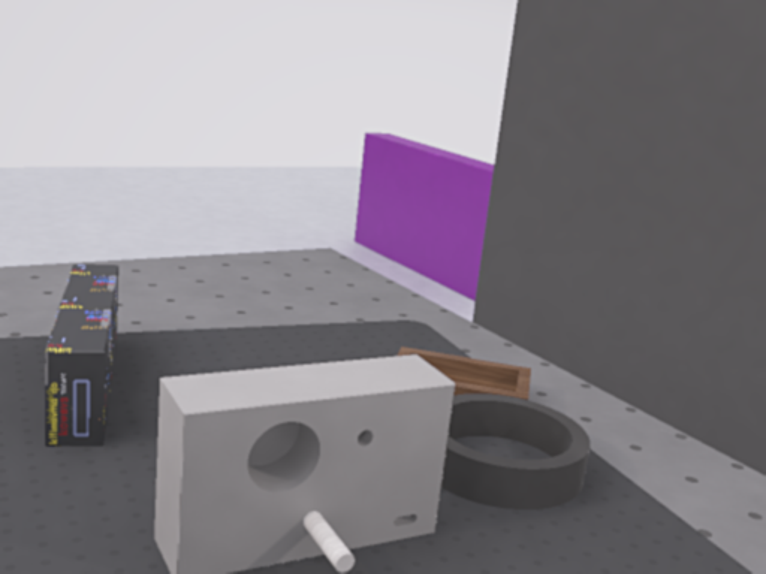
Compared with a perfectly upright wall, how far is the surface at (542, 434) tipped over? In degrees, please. 0
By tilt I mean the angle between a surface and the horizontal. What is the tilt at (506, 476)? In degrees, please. 90
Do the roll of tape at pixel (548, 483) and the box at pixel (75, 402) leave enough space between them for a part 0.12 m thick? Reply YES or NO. YES.
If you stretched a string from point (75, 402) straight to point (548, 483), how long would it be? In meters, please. 0.25
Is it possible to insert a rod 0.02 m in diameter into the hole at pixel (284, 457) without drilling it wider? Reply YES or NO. YES.
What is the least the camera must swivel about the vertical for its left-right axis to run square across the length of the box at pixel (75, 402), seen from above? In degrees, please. 15
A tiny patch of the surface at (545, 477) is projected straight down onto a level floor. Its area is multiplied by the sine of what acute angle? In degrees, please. 0
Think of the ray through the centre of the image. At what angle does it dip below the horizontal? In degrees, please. 17
